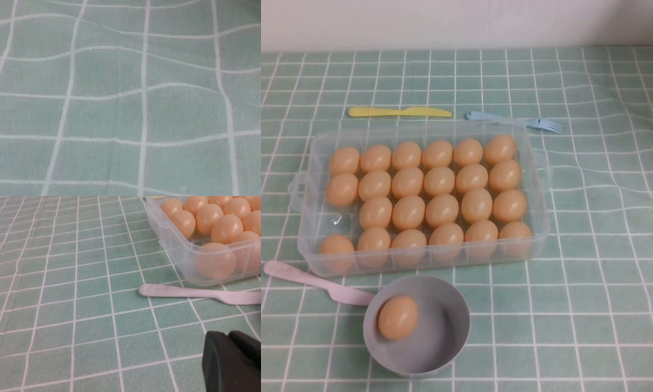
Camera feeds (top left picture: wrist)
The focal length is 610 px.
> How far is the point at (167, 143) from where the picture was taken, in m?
approx. 0.328 m
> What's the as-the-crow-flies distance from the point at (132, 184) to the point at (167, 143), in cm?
approx. 3.6 cm
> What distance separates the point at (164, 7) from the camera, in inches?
approx. 17.5 in
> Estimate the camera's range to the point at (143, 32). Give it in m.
approx. 0.420 m
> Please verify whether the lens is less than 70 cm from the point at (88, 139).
yes
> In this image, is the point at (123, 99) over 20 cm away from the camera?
yes
